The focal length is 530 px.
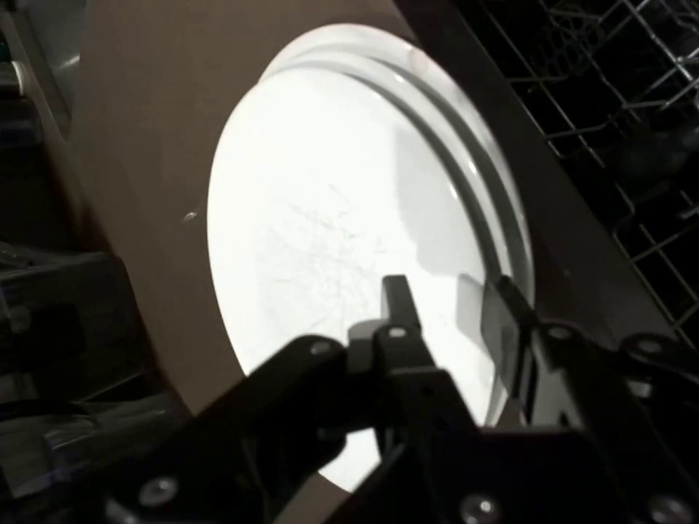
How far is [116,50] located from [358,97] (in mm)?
353

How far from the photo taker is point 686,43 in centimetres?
41.8

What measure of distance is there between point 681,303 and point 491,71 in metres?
0.287

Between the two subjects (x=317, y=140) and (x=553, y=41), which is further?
(x=553, y=41)

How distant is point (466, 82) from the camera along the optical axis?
220 millimetres

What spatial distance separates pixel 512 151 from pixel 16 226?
71.2 cm

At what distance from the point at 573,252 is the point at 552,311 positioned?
0.024m

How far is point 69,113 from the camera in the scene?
66.5cm

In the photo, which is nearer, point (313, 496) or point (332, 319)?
point (332, 319)

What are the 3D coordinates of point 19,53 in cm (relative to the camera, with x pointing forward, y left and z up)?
(70.7, 43.4, 27.5)

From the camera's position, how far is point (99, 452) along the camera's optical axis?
0.505 metres

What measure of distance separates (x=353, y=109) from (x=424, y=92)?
29 mm

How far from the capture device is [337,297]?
0.240 metres

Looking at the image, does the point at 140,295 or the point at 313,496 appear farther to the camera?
the point at 140,295

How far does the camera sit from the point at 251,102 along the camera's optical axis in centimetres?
24.7

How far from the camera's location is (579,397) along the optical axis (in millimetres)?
96

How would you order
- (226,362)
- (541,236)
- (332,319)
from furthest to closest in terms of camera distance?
(226,362)
(332,319)
(541,236)

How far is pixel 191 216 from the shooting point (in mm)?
429

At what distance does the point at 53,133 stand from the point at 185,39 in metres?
0.413

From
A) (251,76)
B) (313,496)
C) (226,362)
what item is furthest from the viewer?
(226,362)

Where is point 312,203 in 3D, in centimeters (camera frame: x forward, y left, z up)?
(23.6, 1.6, 2.6)

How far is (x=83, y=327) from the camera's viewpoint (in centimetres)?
58.2

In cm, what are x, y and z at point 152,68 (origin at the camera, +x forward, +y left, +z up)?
(41.5, 15.2, 15.0)
